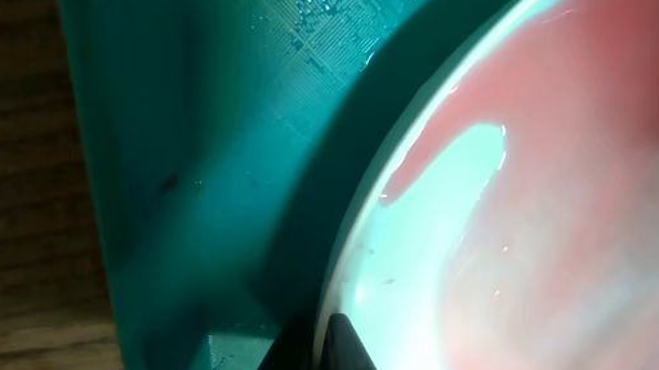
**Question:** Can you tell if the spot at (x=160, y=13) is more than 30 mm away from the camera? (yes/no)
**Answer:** Yes.

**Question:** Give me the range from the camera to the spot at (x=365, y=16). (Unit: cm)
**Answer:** The distance between the lens and the spot at (x=365, y=16) is 7.8 cm.

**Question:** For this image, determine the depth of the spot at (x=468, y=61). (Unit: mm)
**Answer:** The spot at (x=468, y=61) appears at a camera distance of 85 mm.

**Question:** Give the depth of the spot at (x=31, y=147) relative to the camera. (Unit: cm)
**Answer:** The spot at (x=31, y=147) appears at a camera distance of 7.2 cm.

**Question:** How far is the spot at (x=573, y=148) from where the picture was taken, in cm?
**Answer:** From the viewpoint of this photo, the spot at (x=573, y=148) is 10.0 cm away.

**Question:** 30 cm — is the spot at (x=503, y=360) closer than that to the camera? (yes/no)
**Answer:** Yes.

